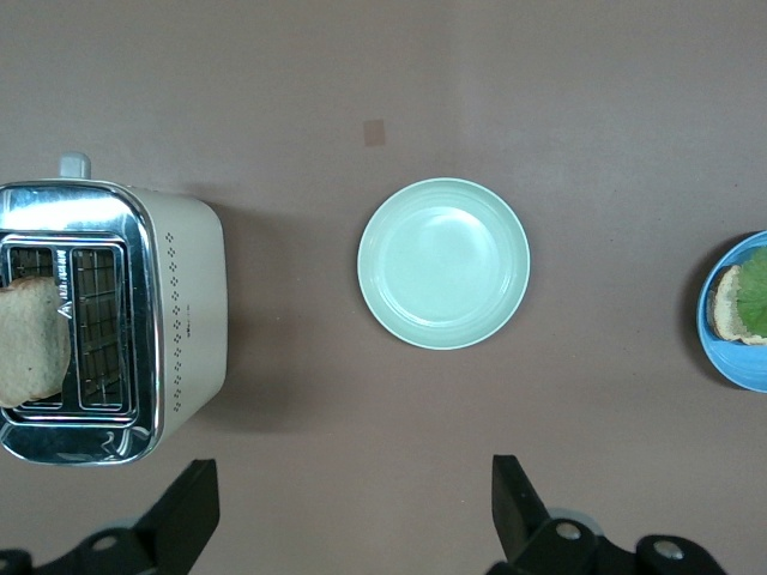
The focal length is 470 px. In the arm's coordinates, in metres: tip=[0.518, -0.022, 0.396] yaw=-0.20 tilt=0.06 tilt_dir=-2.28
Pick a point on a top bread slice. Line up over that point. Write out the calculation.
Top bread slice: pixel (36, 350)
Going straight down, the gripper lands at: (387, 300)
Offset right in the image: about -0.289 m
Offset up in the image: about -0.009 m
Image right, in the arm's axes = (cos(yaw), sin(yaw)) = (cos(-0.20), sin(-0.20)) = (0.980, -0.199)
Image up, in the arm's axes = (-sin(yaw), cos(yaw)) = (0.199, 0.980)
Move = offset right * image right + offset up * image up = -0.289 * (0.980, -0.199) + (-0.009) * (0.199, 0.980) = (-0.285, 0.049) m
Goal = tip + move = (0.518, -0.022) + (-0.285, 0.049) = (0.233, 0.027) m
Length of the move = sqrt((-0.285)^2 + 0.049^2) = 0.289 m
Lined up before moving (within 0.02 m)? 0.289 >= 0.02, so no
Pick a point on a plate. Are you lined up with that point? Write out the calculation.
Plate: pixel (444, 258)
Going straight down, the gripper lands at: (387, 300)
Offset right in the image: about 0.067 m
Offset up in the image: about 0.048 m
Image right, in the arm's axes = (cos(yaw), sin(yaw)) = (cos(-0.20), sin(-0.20)) = (0.980, -0.199)
Image up, in the arm's axes = (-sin(yaw), cos(yaw)) = (0.199, 0.980)
Move = offset right * image right + offset up * image up = 0.067 * (0.980, -0.199) + 0.048 * (0.199, 0.980) = (0.075, 0.034) m
Goal = tip + move = (0.518, -0.022) + (0.075, 0.034) = (0.593, 0.012) m
Length of the move = sqrt(0.075^2 + 0.034^2) = 0.082 m
Lined up (within 0.02 m)? 0.082 >= 0.02, so no
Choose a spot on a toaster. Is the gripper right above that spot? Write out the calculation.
Toaster: pixel (132, 256)
Going straight down, the gripper lands at: (387, 300)
Offset right in the image: about -0.204 m
Offset up in the image: about 0.067 m
Image right, in the arm's axes = (cos(yaw), sin(yaw)) = (cos(-0.20), sin(-0.20)) = (0.980, -0.199)
Image up, in the arm's axes = (-sin(yaw), cos(yaw)) = (0.199, 0.980)
Move = offset right * image right + offset up * image up = -0.204 * (0.980, -0.199) + 0.067 * (0.199, 0.980) = (-0.187, 0.106) m
Goal = tip + move = (0.518, -0.022) + (-0.187, 0.106) = (0.331, 0.084) m
Length of the move = sqrt((-0.187)^2 + 0.106^2) = 0.215 m
Lined up (within 0.02 m)? 0.215 >= 0.02, so no
